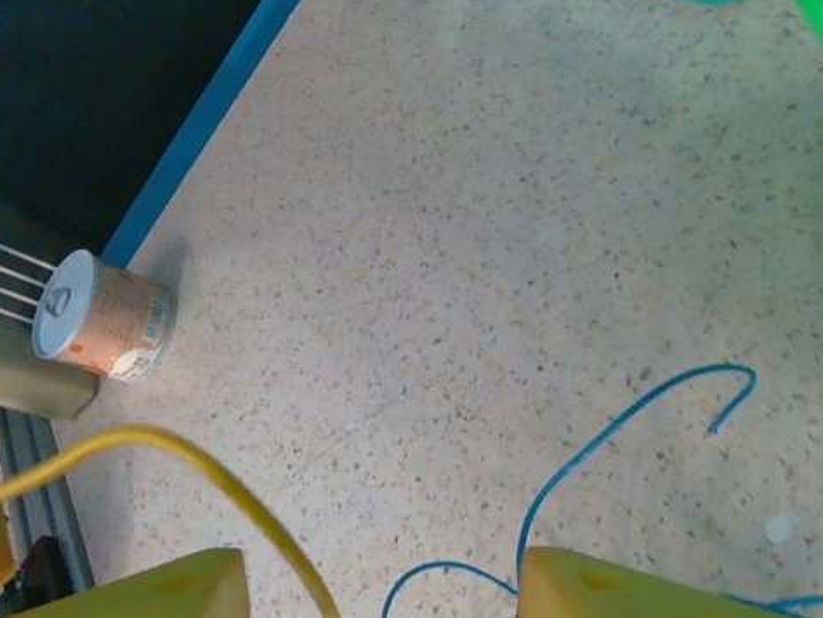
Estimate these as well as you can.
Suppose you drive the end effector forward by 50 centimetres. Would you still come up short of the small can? No
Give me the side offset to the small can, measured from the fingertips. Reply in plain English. It comes to 17.1 centimetres to the left.
